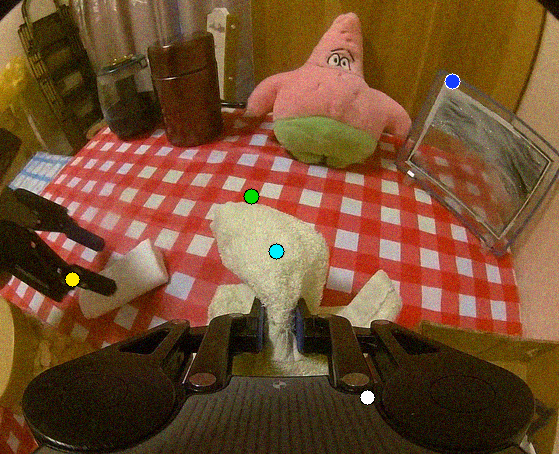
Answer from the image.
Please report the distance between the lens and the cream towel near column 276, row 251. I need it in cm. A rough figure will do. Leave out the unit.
15

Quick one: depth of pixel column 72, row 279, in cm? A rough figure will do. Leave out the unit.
17

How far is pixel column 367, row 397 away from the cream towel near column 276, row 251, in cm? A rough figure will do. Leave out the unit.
10

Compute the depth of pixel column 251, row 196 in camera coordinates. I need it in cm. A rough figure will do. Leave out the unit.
34

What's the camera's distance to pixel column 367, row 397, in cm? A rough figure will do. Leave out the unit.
5

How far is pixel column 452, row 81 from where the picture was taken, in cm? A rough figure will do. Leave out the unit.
25

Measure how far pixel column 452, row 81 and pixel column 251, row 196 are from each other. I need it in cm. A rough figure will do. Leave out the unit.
33

